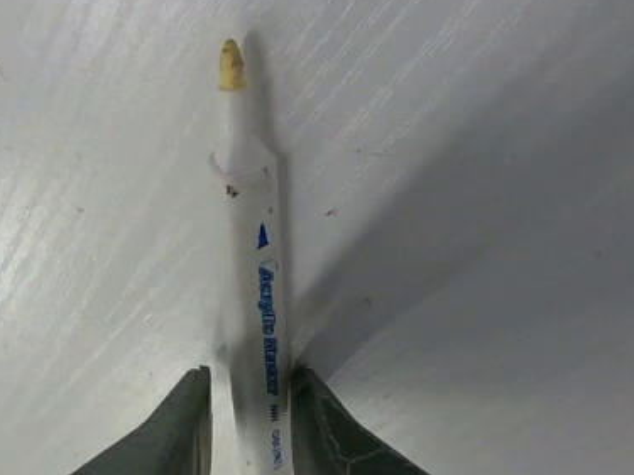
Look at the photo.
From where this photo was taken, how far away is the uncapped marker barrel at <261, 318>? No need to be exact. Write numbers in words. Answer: One hundred thirty-three millimetres
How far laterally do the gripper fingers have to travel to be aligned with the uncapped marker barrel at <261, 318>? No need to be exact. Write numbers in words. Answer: Right two millimetres
